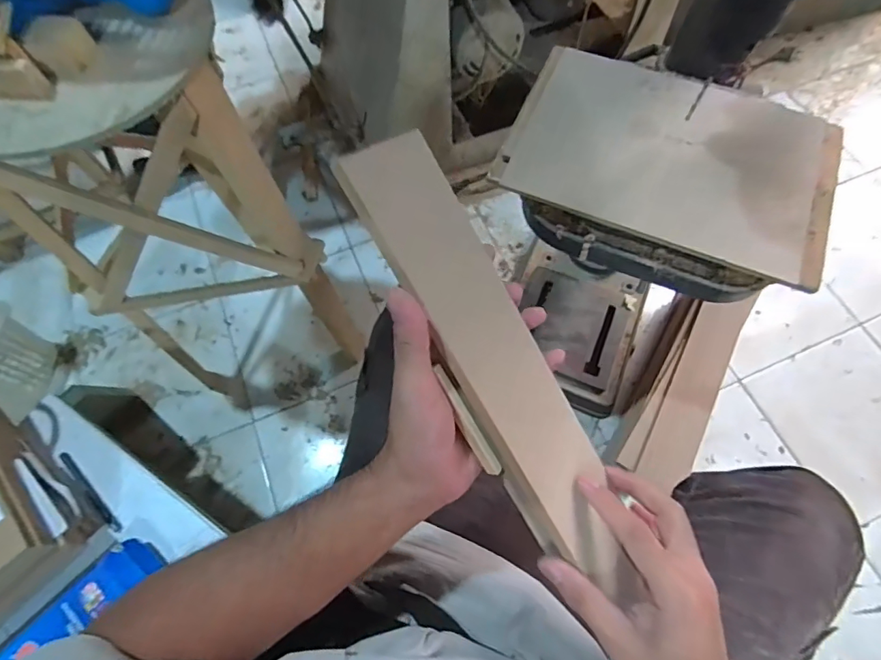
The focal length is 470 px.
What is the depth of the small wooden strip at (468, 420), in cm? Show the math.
Edge pixels: (433, 364), (496, 476)
Real size ≈ 7.5 cm
Size in the image = √((496 - 433)² + (476 - 364)²) = 129 px
Depth = focal length × real size / size in the image = 470 × 7.5 / 129 = 27.3 cm
